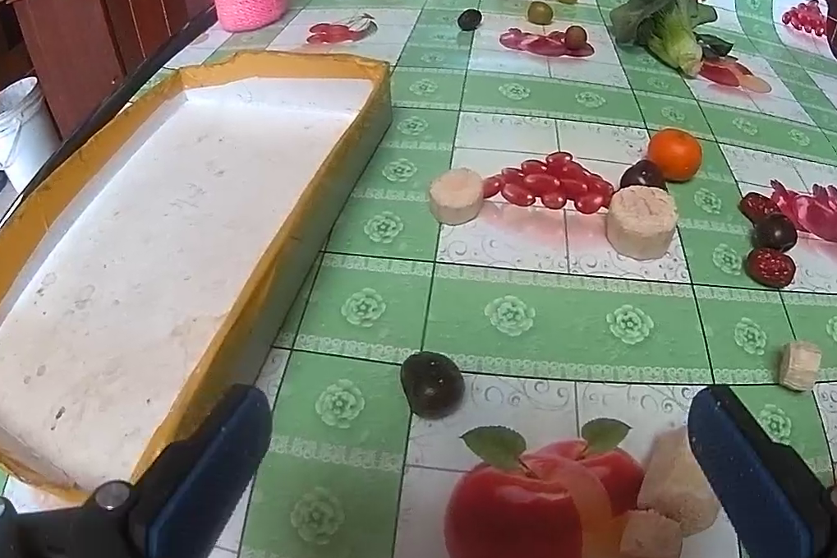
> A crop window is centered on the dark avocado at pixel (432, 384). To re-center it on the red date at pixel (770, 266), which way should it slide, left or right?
right
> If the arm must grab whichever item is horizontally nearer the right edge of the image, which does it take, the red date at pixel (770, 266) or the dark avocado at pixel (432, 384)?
the red date
